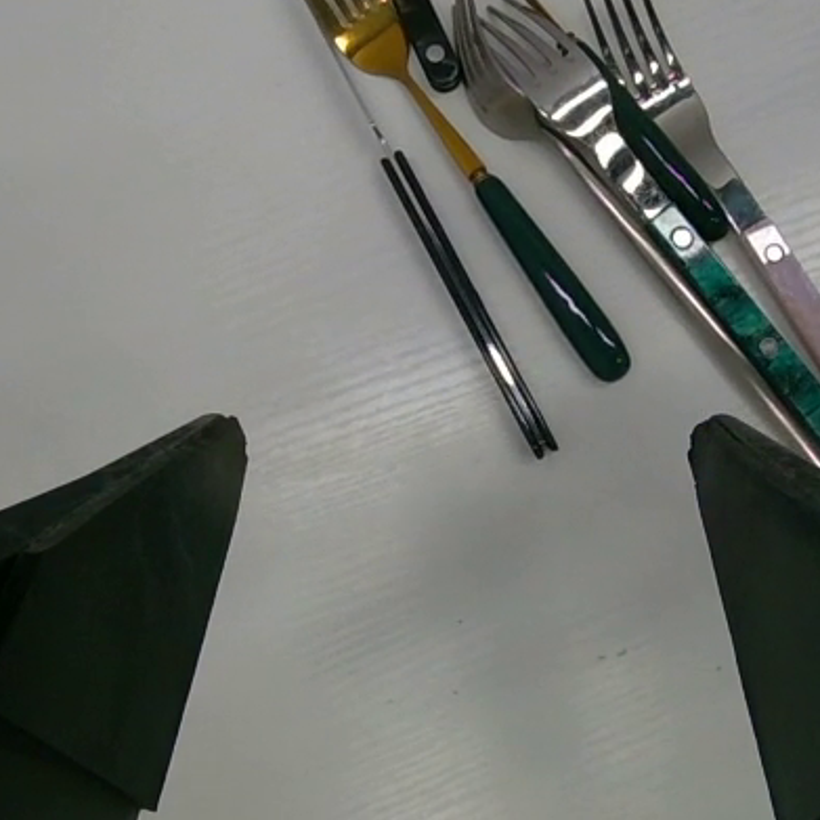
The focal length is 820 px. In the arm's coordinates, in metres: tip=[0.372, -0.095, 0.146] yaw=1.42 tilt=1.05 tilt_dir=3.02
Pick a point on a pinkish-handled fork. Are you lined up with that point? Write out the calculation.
Pinkish-handled fork: at (818, 336)
Spot straight below the gripper: (499, 446)
Gap right in the image ≈ 0.108 m
Gap up in the image ≈ 0.035 m
Image right, in the arm's axes = (cos(yaw), sin(yaw)) = (cos(1.42), sin(1.42)) = (0.150, 0.989)
Image up, in the arm's axes = (-sin(yaw), cos(yaw)) = (-0.989, 0.150)
Move = gap right · image right + gap up · image up = 0.108 · (0.150, 0.989) + 0.035 · (-0.989, 0.150) = (-0.018, 0.112) m
Target = tip + move = (0.372, -0.095) + (-0.018, 0.112) = (0.354, 0.017) m
Distance to move = √((-0.018)² + 0.112²) = 0.113 m
Lined up (within 0.02 m)? 0.113 ≥ 0.02, so no
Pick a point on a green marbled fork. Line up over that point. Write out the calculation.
Green marbled fork: at (745, 326)
Spot straight below the gripper: (499, 446)
Gap right in the image ≈ 0.082 m
Gap up in the image ≈ 0.039 m
Image right, in the arm's axes = (cos(yaw), sin(yaw)) = (cos(1.42), sin(1.42)) = (0.150, 0.989)
Image up, in the arm's axes = (-sin(yaw), cos(yaw)) = (-0.989, 0.150)
Move = gap right · image right + gap up · image up = 0.082 · (0.150, 0.989) + 0.039 · (-0.989, 0.150) = (-0.026, 0.087) m
Target = tip + move = (0.372, -0.095) + (-0.026, 0.087) = (0.346, -0.008) m
Distance to move = √((-0.026)² + 0.087²) = 0.091 m
Lined up already (within 0.02 m)? 0.091 ≥ 0.02, so no
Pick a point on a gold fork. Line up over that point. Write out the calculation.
Gold fork: at (523, 242)
Spot straight below the gripper: (499, 446)
Gap right in the image ≈ 0.009 m
Gap up in the image ≈ 0.068 m
Image right, in the arm's axes = (cos(yaw), sin(yaw)) = (cos(1.42), sin(1.42)) = (0.150, 0.989)
Image up, in the arm's axes = (-sin(yaw), cos(yaw)) = (-0.989, 0.150)
Move = gap right · image right + gap up · image up = 0.009 · (0.150, 0.989) + 0.068 · (-0.989, 0.150) = (-0.066, 0.019) m
Target = tip + move = (0.372, -0.095) + (-0.066, 0.019) = (0.306, -0.076) m
Distance to move = √((-0.066)² + 0.019²) = 0.069 m
Lined up already (within 0.02 m)? 0.069 ≥ 0.02, so no
